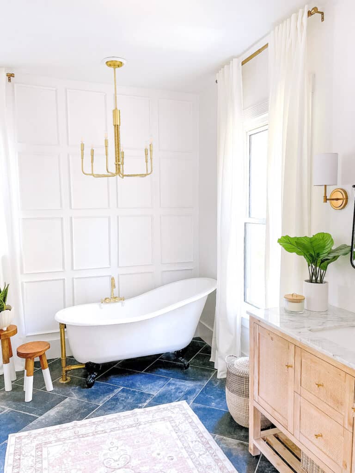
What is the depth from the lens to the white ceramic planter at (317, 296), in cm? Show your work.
Edge pixels: (315, 282), (315, 312)
Actual size parallel to the image plane ≈ 16.7 cm
Size in the image = 312 − 282 = 30 px
Focal length ≈ 360 px
Distance from the camera = focal length × actual size / size in the image = 360 × 16.7 / 30 = 200.4 cm
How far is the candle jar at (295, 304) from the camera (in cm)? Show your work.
Edge pixels: (284, 303), (304, 303)
Actual size parallel to the image plane ≈ 11.5 cm
Size in the image = 304 − 284 = 20 px
Distance from the camera = focal length × actual size / size in the image = 360 × 11.5 / 20 = 207.0 cm
